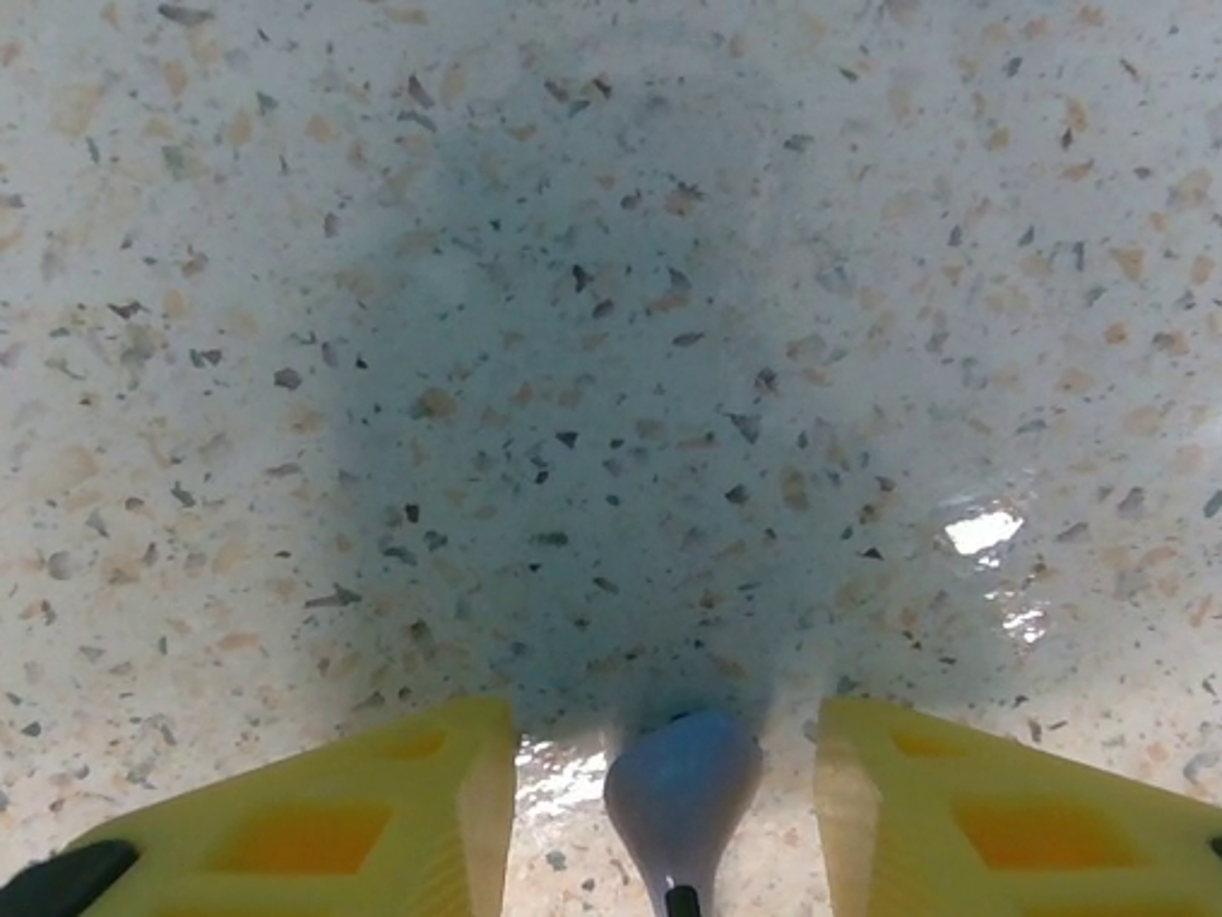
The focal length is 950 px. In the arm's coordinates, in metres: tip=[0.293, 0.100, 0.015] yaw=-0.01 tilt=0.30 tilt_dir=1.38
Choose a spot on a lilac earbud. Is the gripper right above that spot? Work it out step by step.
Lilac earbud: pixel (679, 790)
Going straight down, the gripper lands at: (664, 744)
Offset right in the picture ≈ 0.001 m
Offset up in the picture ≈ -0.003 m
Picture right, in the arm's axes = (cos(yaw), sin(yaw)) = (cos(-0.01), sin(-0.01)) = (1.000, -0.010)
Picture up, in the arm's axes = (-sin(yaw), cos(yaw)) = (0.010, 1.000)
Move = offset right * picture right + offset up * picture up = 0.001 * (1.000, -0.010) + (-0.003) * (0.010, 1.000) = (0.001, -0.003) m
New position = tip + move = (0.293, 0.100) + (0.001, -0.003) = (0.294, 0.097) m
Distance to move = sqrt(0.001^2 + (-0.003)^2) = 0.003 m
Lined up (within 0.02 m)? 0.003 < 0.02, so yes
